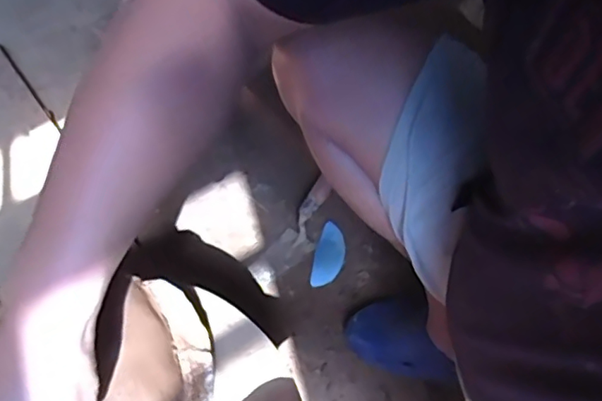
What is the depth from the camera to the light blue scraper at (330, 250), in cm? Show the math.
Opposite edges: (331, 221), (320, 287)
Real span across the line of sight ≈ 11.3 cm
Span in the image = sqrt((331 - 320)^2 + (287 - 221)^2) = 67 px
Focal length ≈ 560 px
Distance from the camera = focal length * real span / span in the image = 560 * 11.3 / 67 = 94.4 cm
